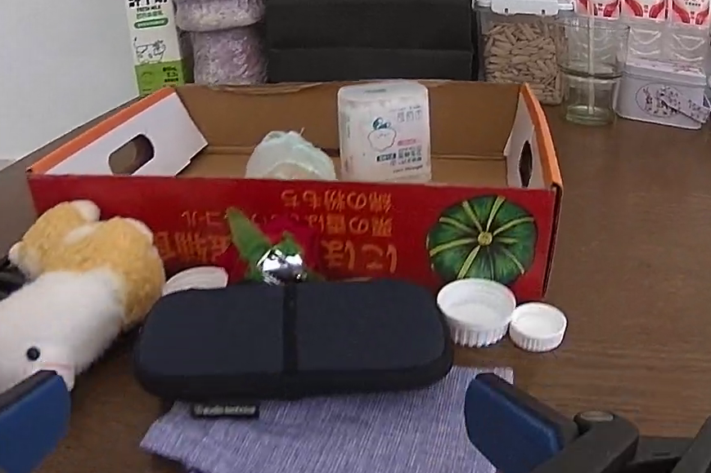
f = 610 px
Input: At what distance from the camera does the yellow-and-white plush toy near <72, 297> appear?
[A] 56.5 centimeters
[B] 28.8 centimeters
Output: [B] 28.8 centimeters
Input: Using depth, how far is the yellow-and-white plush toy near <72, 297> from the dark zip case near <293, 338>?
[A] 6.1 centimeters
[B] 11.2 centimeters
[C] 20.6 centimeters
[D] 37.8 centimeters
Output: [B] 11.2 centimeters
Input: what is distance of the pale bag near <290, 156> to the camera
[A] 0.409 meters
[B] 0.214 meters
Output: [A] 0.409 meters
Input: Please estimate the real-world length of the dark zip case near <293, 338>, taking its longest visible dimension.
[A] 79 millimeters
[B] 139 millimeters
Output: [B] 139 millimeters
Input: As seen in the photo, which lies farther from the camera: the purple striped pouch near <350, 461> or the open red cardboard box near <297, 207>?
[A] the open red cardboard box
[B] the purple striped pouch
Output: [A] the open red cardboard box
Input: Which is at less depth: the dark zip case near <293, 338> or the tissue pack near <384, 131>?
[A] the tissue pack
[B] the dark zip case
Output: [B] the dark zip case
